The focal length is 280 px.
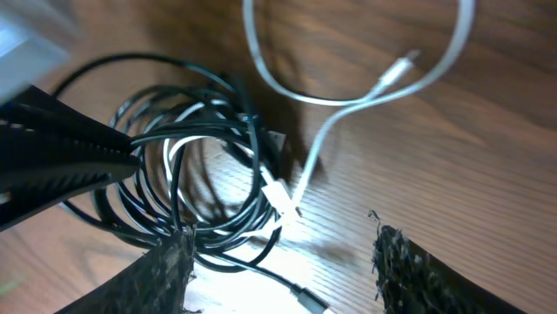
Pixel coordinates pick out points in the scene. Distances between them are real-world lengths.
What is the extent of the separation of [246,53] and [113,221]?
163 mm

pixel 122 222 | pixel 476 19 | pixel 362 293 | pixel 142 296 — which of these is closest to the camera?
pixel 142 296

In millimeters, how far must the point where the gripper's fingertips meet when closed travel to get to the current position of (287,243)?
117

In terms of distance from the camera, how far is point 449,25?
0.537ft

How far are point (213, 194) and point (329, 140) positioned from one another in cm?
9.8

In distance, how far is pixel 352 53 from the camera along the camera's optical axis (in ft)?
0.590

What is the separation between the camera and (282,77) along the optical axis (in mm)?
194

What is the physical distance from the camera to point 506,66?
15.9cm

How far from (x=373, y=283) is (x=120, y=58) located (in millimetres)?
257

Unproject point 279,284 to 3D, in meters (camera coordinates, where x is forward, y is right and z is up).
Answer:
(0.213, 0.003, -0.097)

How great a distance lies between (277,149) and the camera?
18.7 cm

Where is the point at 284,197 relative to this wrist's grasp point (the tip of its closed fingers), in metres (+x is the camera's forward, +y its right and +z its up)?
(0.080, 0.005, 0.009)

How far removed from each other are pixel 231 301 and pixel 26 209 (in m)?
0.158

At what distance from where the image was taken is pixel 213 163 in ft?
0.708

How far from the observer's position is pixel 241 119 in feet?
0.607

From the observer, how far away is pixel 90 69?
0.773ft

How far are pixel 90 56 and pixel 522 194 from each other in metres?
0.325

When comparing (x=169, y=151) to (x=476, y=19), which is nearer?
(x=476, y=19)

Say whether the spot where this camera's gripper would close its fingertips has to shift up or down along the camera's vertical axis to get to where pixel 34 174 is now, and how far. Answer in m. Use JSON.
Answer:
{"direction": "up", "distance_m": 0.028}

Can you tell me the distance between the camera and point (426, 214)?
17.9cm

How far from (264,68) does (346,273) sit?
155mm

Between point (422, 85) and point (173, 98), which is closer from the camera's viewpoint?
point (422, 85)

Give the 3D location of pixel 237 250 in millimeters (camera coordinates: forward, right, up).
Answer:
(219, -30, -74)

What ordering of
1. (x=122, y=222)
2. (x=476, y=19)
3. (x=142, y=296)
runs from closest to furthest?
(x=142, y=296) → (x=476, y=19) → (x=122, y=222)

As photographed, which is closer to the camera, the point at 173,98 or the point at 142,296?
the point at 142,296

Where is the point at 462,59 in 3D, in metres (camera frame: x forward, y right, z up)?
(0.164, 0.109, 0.056)

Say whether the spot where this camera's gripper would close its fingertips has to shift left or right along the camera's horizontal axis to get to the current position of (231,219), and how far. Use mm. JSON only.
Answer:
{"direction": "left", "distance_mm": 29}
